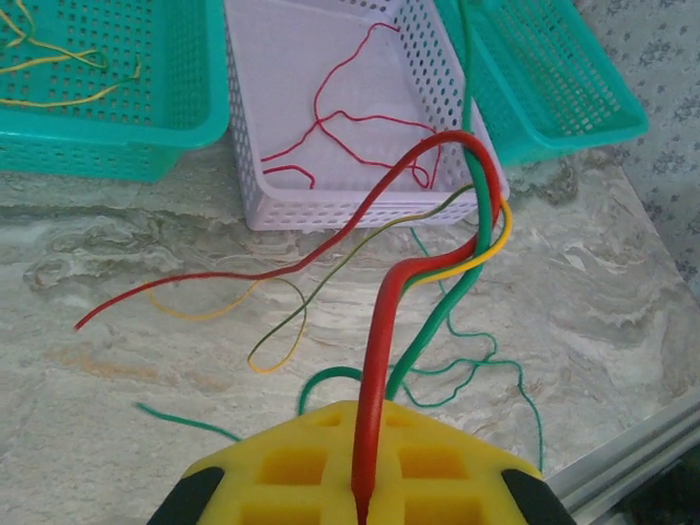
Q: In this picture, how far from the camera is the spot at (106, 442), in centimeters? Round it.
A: Depth: 28 centimeters.
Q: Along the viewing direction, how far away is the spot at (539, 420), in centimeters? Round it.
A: Roughly 43 centimeters from the viewpoint.
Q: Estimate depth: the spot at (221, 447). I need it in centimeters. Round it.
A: About 31 centimeters from the camera.
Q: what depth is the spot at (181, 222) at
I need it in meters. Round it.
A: That's 0.36 meters.
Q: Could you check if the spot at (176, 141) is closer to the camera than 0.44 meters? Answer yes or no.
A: yes
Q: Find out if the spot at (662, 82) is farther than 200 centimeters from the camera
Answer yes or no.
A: no
